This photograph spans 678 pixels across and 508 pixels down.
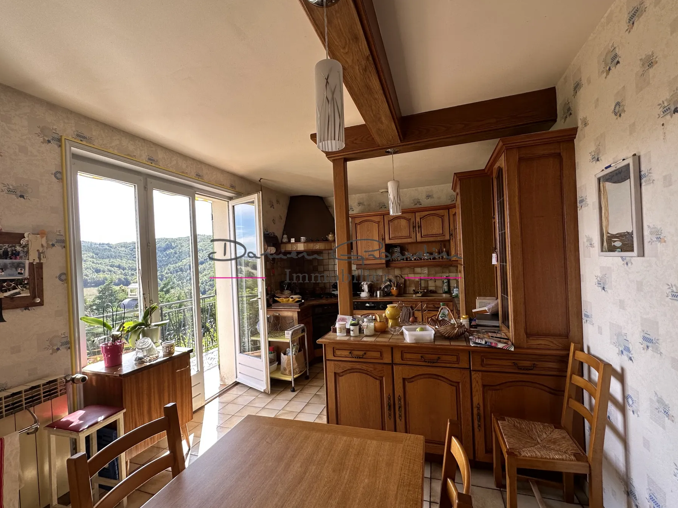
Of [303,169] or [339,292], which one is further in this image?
[303,169]

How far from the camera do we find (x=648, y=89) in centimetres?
126

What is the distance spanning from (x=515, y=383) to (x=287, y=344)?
8.47 feet

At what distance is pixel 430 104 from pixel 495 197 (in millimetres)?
897

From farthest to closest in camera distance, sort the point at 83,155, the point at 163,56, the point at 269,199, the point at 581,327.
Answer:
the point at 269,199 > the point at 83,155 > the point at 581,327 > the point at 163,56

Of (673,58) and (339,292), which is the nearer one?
(673,58)

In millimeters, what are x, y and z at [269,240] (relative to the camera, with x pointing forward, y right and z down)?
(4439, -980, -182)

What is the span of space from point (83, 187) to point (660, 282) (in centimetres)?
333

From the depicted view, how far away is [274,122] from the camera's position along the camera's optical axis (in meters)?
2.48

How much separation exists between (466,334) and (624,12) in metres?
1.86

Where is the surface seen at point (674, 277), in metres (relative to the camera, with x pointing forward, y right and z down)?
(1.15, 1.18, 0.09)

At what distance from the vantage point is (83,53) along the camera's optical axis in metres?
1.56

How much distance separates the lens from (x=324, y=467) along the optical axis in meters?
1.11

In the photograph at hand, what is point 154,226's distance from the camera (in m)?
2.87

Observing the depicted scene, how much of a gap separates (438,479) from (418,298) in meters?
2.70

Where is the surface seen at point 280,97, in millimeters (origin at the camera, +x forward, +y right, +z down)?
(2101, -385, -1025)

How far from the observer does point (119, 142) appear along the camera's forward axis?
2.44 m

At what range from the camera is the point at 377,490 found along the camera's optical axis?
99 centimetres

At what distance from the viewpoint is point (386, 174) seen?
165 inches

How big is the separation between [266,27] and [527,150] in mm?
1631

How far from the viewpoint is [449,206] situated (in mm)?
4656

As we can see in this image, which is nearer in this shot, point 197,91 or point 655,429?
point 655,429

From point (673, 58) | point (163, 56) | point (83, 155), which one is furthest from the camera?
point (83, 155)
